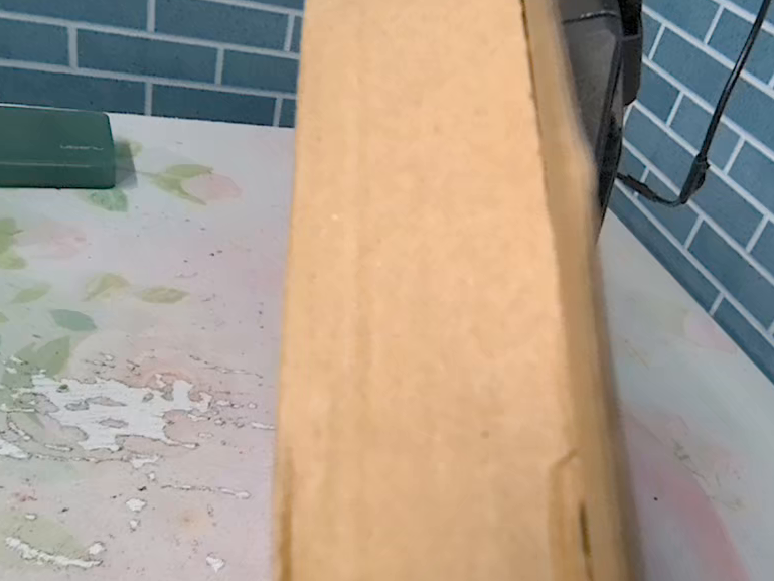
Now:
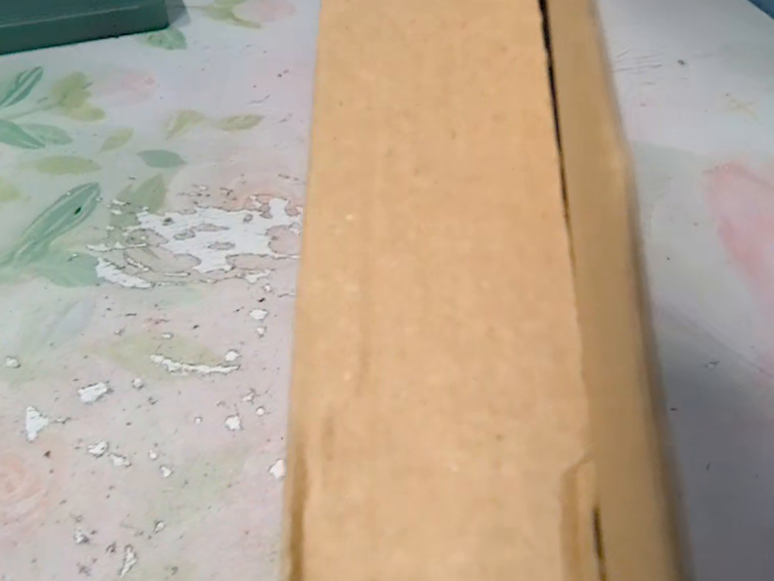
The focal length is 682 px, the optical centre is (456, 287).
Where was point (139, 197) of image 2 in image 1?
[39, 358]
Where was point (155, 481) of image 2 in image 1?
out of view
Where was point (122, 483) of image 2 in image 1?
out of view
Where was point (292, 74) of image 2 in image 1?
[225, 254]
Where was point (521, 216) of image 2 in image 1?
moved
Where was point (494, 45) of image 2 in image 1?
moved
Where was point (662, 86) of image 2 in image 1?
hidden
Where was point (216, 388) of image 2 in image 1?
out of view
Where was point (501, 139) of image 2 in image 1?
moved
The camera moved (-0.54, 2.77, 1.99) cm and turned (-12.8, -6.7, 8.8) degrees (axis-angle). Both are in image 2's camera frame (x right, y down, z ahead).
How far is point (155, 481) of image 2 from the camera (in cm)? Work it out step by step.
In image 1: out of view, so can't triangulate
Depth ≈ 27.8 cm
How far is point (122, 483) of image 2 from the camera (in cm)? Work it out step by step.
In image 1: out of view, so can't triangulate
Depth ≈ 27.6 cm
